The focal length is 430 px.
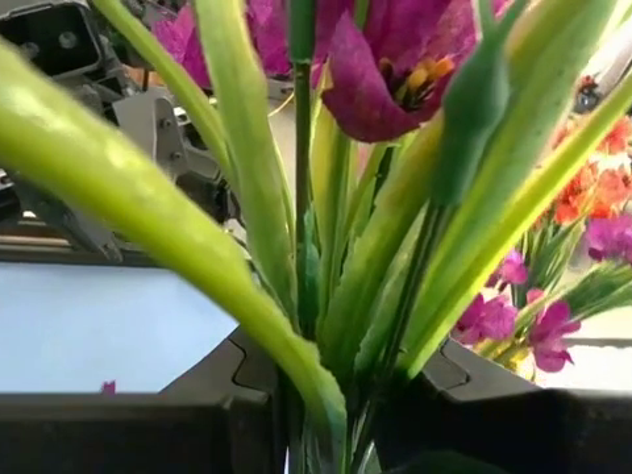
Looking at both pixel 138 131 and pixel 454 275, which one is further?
pixel 138 131

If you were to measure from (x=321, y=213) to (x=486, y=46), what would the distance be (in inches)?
1.44

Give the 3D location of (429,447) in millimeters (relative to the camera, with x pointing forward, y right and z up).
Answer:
(63, 17, -31)

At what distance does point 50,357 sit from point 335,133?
1.391 feet

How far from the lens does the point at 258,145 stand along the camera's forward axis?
2.71 inches

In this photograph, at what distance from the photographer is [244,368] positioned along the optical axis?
0.064 metres

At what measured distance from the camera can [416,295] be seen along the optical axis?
0.232 ft

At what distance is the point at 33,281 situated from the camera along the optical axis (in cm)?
46.1

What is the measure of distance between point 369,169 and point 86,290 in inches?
19.09

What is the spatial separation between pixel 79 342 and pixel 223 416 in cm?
45.0

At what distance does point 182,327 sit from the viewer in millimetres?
469

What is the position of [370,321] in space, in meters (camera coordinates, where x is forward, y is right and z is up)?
(0.074, 0.009, -0.015)

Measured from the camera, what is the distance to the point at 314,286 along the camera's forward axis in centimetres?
7.7

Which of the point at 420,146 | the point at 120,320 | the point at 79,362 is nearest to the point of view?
the point at 420,146

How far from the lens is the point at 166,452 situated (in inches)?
1.35

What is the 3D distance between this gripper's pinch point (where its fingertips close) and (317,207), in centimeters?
4.0

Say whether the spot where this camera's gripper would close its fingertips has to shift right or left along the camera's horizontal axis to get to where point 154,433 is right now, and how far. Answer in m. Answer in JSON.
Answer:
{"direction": "left", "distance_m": 0.017}

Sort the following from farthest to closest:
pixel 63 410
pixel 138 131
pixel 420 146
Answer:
pixel 138 131 → pixel 420 146 → pixel 63 410

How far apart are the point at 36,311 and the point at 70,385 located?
10.6 centimetres

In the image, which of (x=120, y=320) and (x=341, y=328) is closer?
(x=341, y=328)

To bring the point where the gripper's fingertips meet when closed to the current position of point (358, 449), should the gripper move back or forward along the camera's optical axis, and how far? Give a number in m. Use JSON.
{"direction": "back", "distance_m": 0.030}

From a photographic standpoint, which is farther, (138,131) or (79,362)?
(79,362)

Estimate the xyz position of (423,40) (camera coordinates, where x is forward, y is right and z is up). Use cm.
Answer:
(6.7, 1.7, 3.1)

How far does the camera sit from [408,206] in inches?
2.65

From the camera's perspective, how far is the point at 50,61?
211 mm

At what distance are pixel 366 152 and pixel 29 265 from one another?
53.3 centimetres

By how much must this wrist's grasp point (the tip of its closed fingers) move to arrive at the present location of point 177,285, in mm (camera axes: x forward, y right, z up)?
(416, -178, -42)
